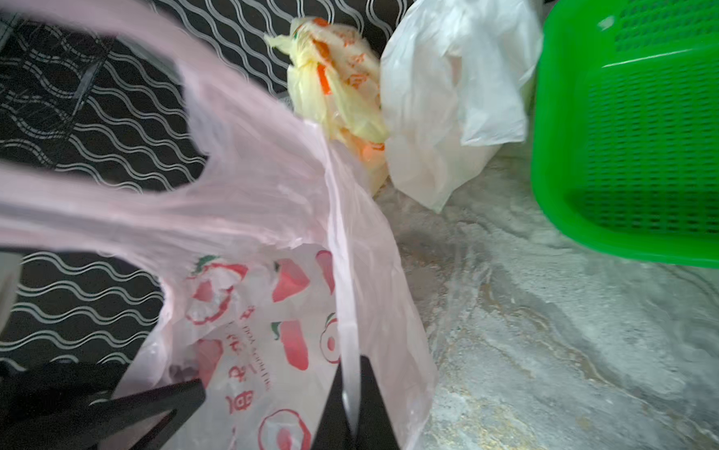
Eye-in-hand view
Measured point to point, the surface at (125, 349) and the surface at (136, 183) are 0.34 metres apart.
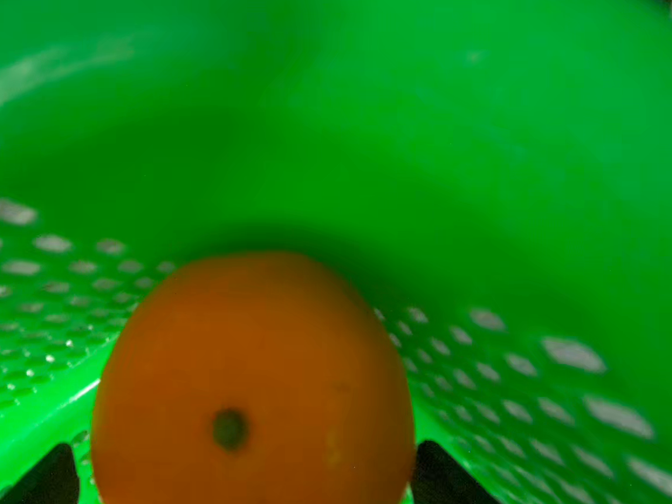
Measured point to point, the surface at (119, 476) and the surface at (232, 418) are 0.03 metres apart.
